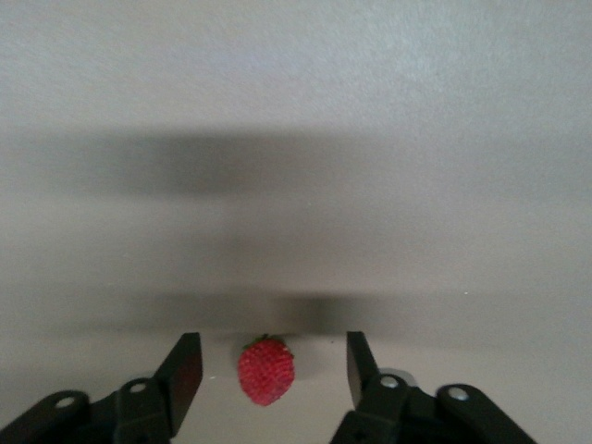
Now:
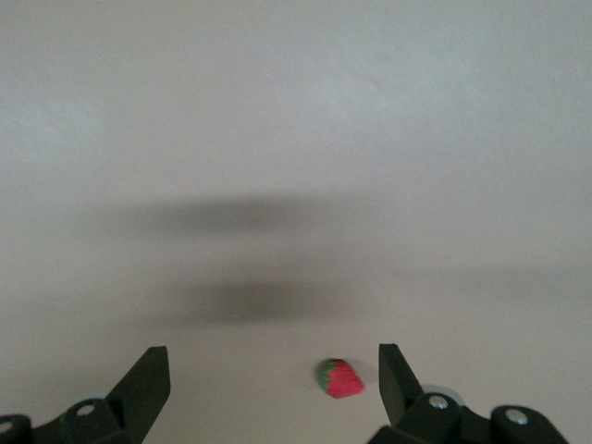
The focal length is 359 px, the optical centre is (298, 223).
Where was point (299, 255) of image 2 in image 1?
[318, 307]
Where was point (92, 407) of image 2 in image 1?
on the gripper
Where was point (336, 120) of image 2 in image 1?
[407, 89]
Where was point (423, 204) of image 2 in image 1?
[530, 244]
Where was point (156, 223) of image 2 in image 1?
[84, 241]
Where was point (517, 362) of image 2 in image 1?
out of view
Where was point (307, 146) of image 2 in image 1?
[351, 131]
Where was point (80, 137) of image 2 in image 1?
out of view
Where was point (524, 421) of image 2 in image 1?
on the gripper
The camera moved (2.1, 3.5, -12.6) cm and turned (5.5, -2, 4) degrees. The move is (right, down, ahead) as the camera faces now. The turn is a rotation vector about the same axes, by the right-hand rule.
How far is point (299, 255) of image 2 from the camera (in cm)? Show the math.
Match in image 1: (318, 307)
Lens distortion: small
With the camera's turn undone = (318, 307) rotated by (-5.5, 2, -4) degrees = (339, 342)
Parallax in y = 342 - 255 = 87 px
Pixels from centre = 342 - 223 = 119 px
Depth = (focal length · move down - pixels from centre · move ahead) / parallax = (359 · 3.5 - 119 · (-12.6)) / 87 = (1256.5 - (-1499.4)) / 87 = 2755.9 / 87 = 31.7 cm
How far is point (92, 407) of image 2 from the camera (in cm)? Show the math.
Match in image 1: it moves with the camera, so can't triangulate
Estimated depth ≈ 10.6 cm
